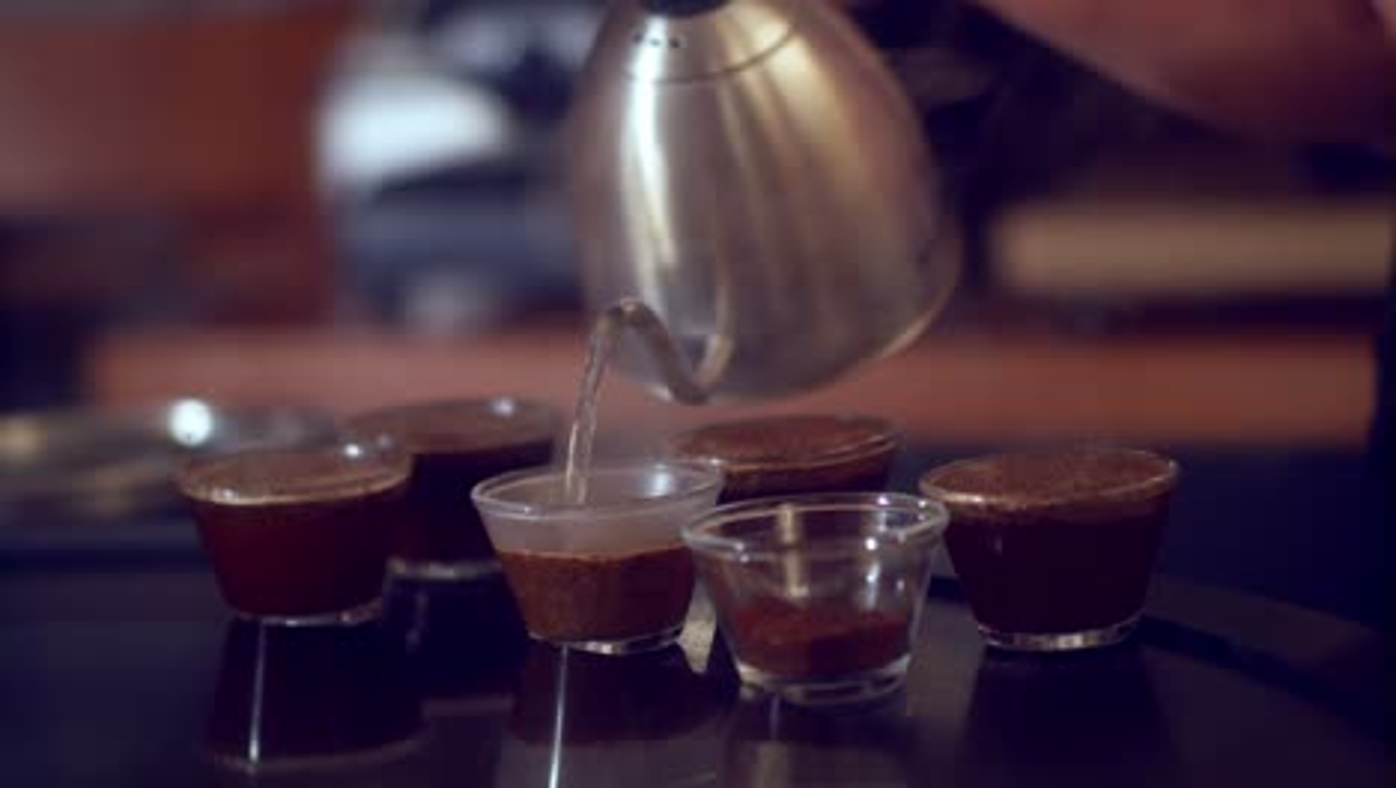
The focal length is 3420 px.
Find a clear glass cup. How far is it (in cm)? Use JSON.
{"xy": [818, 589], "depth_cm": 117.4}
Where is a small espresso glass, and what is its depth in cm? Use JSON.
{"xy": [1054, 541], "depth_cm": 119.1}
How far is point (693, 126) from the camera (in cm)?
126.1
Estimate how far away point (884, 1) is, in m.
1.32
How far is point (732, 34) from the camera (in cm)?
125.6
